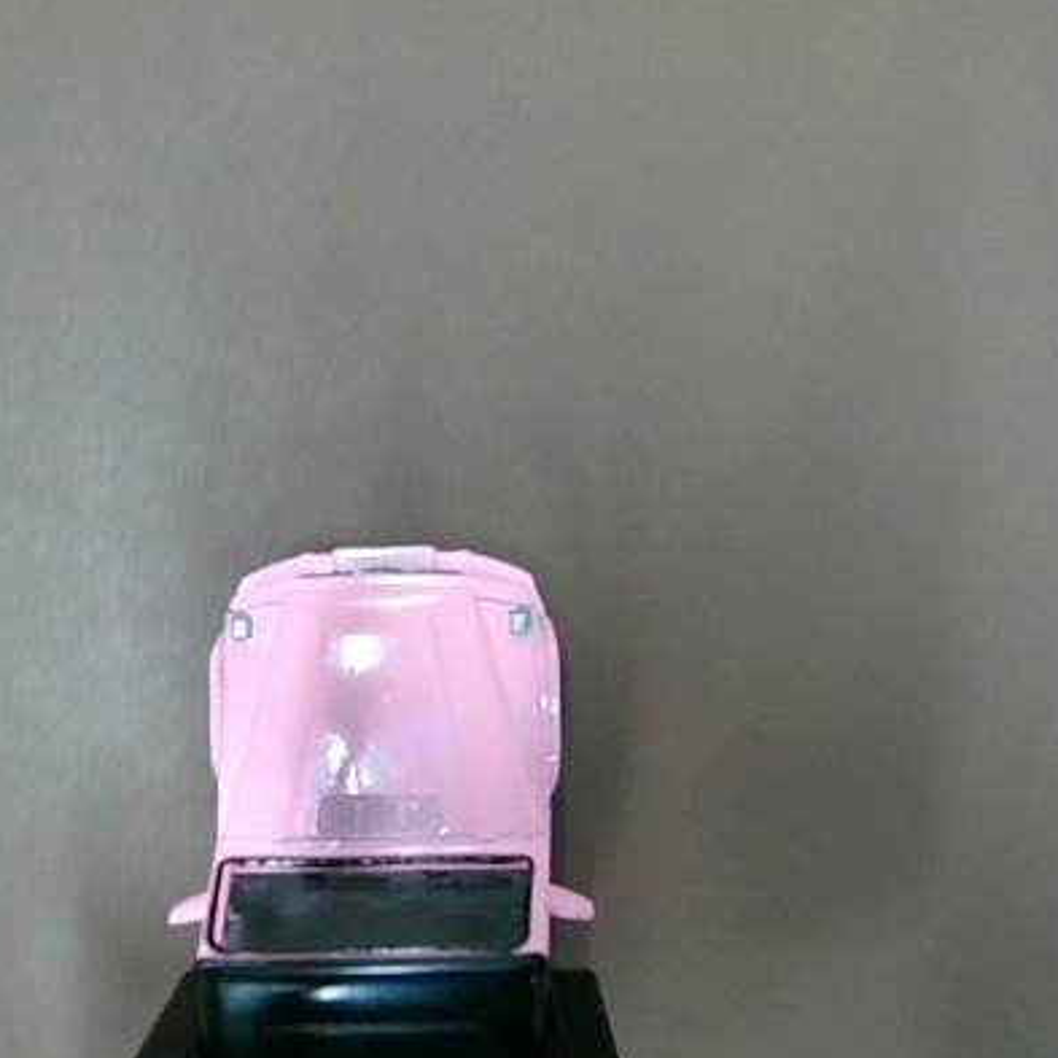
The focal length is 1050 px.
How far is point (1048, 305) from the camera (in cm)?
18.0
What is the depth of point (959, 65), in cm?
17.8
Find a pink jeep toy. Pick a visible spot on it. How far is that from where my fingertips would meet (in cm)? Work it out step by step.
Where the fingertips would meet: at (387, 1022), depth ≈ 16.4 cm
Pink jeep toy: at (380, 677), depth ≈ 14.4 cm
Ahead = object depth - fingertip depth = 14.4 - 16.4 = -2.0 cm
Right of the fingertips ≈ 0.0 cm
Down from the fingertips ≈ -5.6 cm
Straight-line distance = √(ahead² + right² + down²) = √((-2.0)² + 0.0² + (-5.6)²) = 5.9 cm
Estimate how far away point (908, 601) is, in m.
0.18
